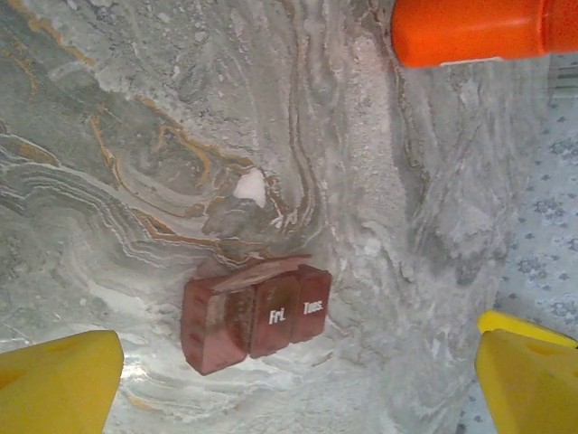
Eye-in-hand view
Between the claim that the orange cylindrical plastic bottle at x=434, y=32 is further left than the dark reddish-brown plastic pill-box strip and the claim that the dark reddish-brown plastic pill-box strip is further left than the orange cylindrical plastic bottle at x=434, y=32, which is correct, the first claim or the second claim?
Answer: The second claim.
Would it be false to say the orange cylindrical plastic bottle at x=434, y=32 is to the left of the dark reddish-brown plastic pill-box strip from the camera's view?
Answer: Yes.
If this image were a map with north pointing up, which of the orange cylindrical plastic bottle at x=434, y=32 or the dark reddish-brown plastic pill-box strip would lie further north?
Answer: The orange cylindrical plastic bottle.
